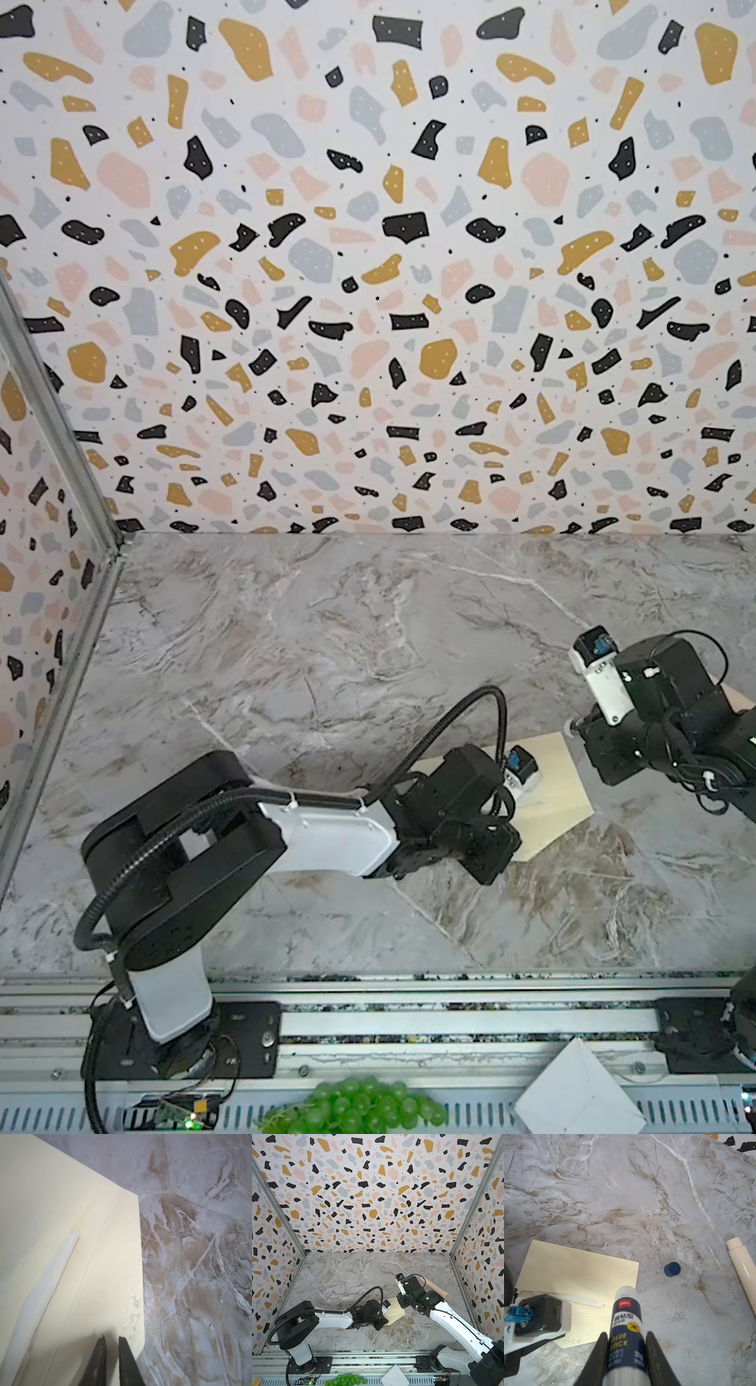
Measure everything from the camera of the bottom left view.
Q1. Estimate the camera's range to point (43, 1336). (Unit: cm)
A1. Point (43, 1336) has a depth from the camera of 8.0 centimetres.

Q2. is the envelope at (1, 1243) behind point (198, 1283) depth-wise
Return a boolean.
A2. false

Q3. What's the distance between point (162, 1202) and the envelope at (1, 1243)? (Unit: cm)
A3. The distance of point (162, 1202) from the envelope at (1, 1243) is about 13.7 centimetres.

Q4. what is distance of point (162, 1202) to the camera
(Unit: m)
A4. Point (162, 1202) has a depth from the camera of 0.146 metres.

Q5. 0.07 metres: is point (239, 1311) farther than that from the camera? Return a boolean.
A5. true

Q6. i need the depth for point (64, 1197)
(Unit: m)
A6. In camera coordinates, point (64, 1197) has a depth of 0.106 metres.

